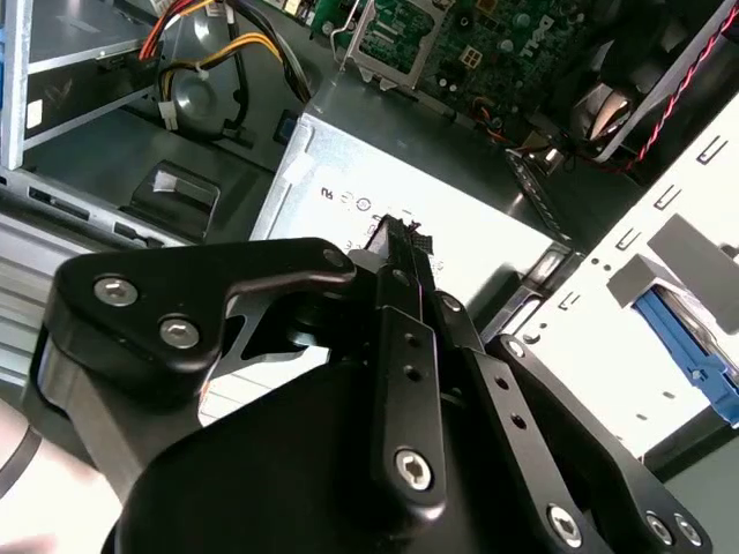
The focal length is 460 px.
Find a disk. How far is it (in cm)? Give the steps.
Location: (693, 347)
Edges: (680, 368), (715, 341)
Apparent span = sqrt((715 - 680)^2 + (368 - 341)^2) = 44 px
Real span: about 3.0 cm
Distance = focal length * real span / apparent span = 460 * 3.0 / 44 = 31.4 cm
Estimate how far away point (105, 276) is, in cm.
7.5
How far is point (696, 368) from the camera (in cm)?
29.7
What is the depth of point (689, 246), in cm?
31.4
